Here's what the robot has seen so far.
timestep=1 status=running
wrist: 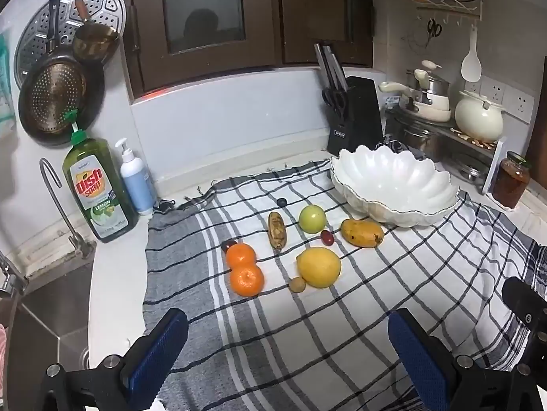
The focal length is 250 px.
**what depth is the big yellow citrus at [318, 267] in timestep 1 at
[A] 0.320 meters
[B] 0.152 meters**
A

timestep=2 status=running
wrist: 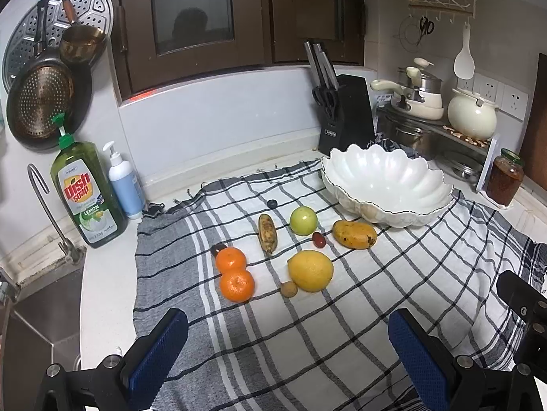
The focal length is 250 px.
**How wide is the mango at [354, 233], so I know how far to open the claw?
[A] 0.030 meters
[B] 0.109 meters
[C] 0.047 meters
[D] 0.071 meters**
C

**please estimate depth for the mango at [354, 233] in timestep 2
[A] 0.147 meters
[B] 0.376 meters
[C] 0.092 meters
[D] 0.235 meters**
B

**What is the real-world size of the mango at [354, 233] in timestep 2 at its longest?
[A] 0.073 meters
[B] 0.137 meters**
A

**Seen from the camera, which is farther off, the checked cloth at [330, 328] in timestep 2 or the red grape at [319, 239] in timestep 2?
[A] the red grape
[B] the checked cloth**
A

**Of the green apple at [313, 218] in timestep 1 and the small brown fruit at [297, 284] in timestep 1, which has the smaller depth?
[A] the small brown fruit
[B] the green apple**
A

